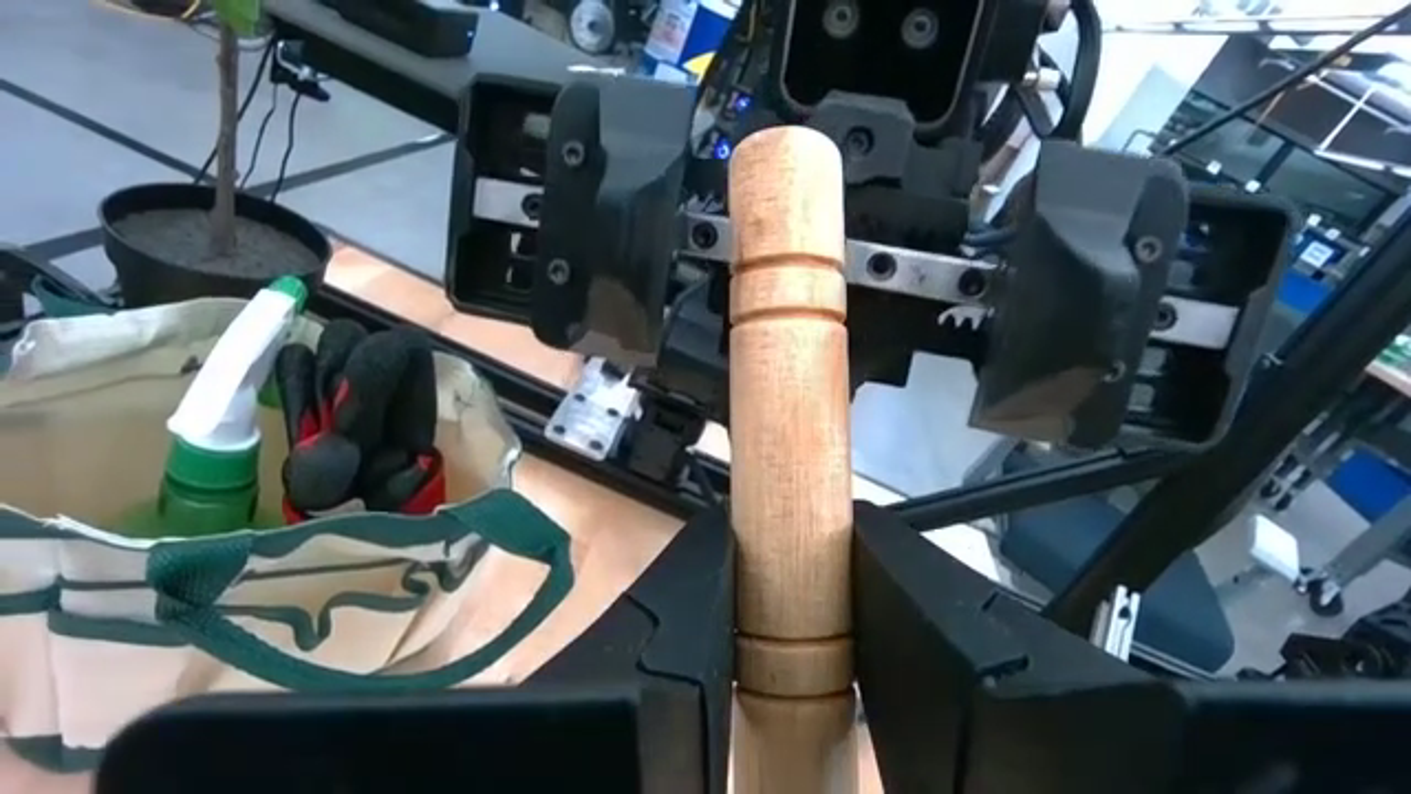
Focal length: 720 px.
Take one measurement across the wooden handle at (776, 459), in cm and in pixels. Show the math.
Real size ≈ 1.6 cm
Edges: (732, 460), (849, 459)
Apparent size = √((849 − 732)² + (460 − 459)²) = 117 px
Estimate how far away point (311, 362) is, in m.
0.310
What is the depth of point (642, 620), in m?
0.069
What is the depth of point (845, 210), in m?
0.167
